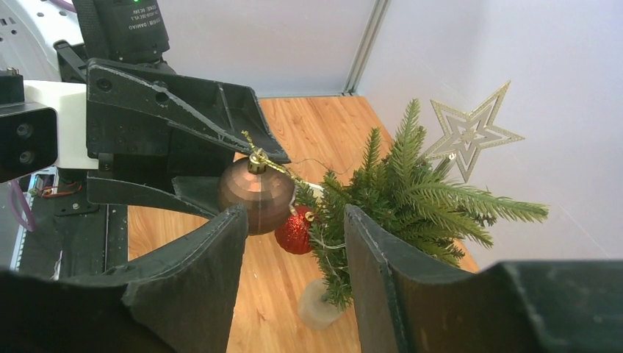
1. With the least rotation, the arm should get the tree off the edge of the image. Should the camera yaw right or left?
left
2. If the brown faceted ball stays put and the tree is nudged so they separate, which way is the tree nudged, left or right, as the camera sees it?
right
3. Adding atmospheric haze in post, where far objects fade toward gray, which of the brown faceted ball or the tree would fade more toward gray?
the tree
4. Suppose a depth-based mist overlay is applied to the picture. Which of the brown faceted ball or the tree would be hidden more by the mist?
the tree
